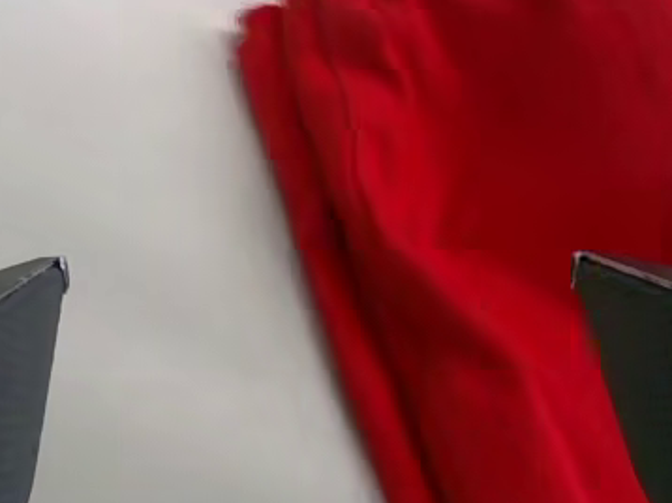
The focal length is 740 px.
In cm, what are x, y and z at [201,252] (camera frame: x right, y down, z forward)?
(-2.4, 0.0, 13.0)

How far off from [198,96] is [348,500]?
0.261 ft

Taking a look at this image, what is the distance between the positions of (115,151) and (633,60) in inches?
4.08

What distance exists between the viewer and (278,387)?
0.13 metres

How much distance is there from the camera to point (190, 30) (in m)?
0.15

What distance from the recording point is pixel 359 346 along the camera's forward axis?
0.14 meters

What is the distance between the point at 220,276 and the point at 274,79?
0.05 metres

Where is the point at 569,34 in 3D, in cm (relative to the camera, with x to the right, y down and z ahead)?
(4.8, -4.5, 15.7)

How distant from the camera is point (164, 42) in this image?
0.14 m

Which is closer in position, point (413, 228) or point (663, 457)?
point (663, 457)

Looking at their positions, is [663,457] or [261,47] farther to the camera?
[261,47]

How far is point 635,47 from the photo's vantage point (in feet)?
0.51

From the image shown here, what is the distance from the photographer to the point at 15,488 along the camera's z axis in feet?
0.24

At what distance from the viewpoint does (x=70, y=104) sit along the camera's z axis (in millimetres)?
129

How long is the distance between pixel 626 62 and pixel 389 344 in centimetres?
7.4

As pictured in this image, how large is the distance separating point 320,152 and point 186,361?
5.2 cm

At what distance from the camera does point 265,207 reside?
0.14 m

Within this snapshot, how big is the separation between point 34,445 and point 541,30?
0.426 ft

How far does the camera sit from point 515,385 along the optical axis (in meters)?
0.13

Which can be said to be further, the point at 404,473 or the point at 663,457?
the point at 404,473

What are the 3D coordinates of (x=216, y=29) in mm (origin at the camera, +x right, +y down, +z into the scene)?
(-25, -47, 152)
